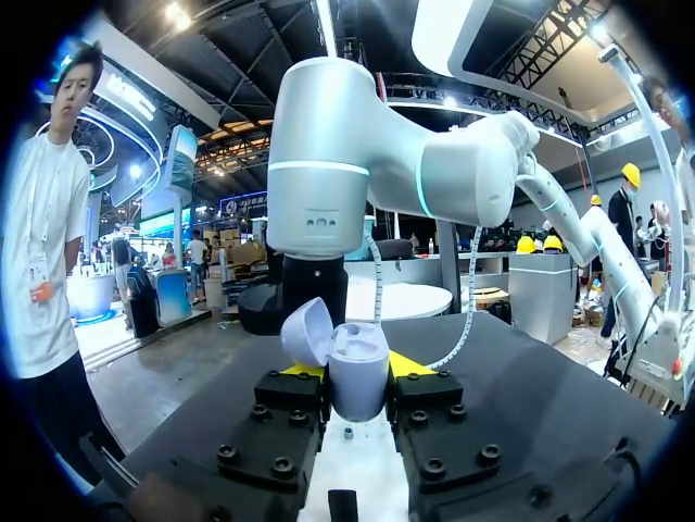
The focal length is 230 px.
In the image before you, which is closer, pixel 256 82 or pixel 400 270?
pixel 400 270

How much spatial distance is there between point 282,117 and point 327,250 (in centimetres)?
12.4

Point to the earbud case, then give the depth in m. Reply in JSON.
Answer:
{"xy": [358, 371], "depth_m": 0.088}

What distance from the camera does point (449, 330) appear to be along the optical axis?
538mm

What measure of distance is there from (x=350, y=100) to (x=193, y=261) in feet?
14.715

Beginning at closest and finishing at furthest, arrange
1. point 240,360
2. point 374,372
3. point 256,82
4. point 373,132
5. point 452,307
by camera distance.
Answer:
point 374,372 < point 373,132 < point 240,360 < point 452,307 < point 256,82

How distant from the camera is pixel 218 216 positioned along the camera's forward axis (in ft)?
17.094

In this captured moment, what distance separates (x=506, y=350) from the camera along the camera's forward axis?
371 millimetres

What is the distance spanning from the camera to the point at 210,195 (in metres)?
5.397

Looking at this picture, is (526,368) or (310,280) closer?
(310,280)

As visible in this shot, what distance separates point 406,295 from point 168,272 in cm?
298.9

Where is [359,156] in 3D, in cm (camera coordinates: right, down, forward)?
(0.2, -9.1, 17.3)

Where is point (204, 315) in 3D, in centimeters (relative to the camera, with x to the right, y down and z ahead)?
(-235.8, 76.4, 289.2)

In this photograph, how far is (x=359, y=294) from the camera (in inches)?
45.30

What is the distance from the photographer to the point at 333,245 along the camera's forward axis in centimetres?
18.9

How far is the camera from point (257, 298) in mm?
218

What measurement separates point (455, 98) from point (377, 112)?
378.4cm

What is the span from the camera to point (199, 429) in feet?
0.593
